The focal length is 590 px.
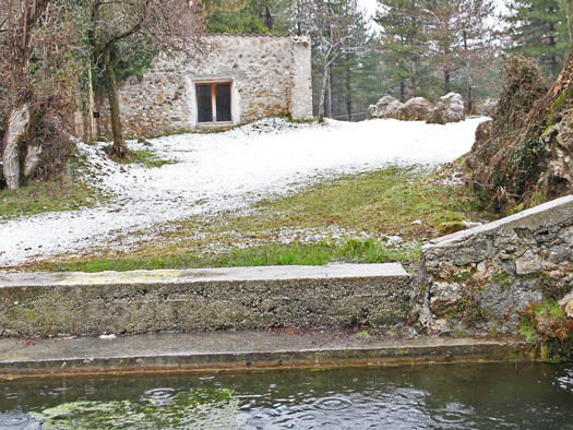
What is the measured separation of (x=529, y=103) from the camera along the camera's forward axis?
30.5ft

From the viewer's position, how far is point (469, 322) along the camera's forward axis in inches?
180

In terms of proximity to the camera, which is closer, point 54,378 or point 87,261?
point 54,378

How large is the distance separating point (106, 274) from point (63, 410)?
1.40 meters

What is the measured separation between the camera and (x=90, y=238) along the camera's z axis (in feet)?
29.7

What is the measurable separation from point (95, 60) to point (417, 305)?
581 inches

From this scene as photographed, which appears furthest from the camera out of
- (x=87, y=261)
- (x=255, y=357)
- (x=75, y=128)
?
(x=75, y=128)

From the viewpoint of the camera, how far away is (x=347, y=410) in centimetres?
378

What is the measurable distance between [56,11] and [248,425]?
38.8ft

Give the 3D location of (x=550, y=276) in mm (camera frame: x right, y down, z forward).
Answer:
(2088, 488, 4500)

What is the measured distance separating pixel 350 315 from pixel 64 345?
2.26 meters

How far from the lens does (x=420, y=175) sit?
12396 millimetres

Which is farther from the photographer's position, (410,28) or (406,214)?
(410,28)

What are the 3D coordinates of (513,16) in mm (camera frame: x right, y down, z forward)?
(12057, -10528, 30387)

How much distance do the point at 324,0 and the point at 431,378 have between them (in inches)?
1189

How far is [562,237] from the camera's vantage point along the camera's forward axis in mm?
4463

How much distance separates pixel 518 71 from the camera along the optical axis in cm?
947

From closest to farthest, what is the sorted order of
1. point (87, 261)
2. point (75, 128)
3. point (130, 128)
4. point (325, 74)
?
point (87, 261) < point (75, 128) < point (130, 128) < point (325, 74)

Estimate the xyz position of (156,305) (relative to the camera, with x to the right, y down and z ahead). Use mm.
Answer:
(-1048, 732, 4880)

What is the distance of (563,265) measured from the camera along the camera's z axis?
448 cm

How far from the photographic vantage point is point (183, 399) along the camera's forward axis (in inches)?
160

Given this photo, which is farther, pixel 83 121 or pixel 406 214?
pixel 83 121

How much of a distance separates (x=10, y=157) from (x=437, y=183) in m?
8.39
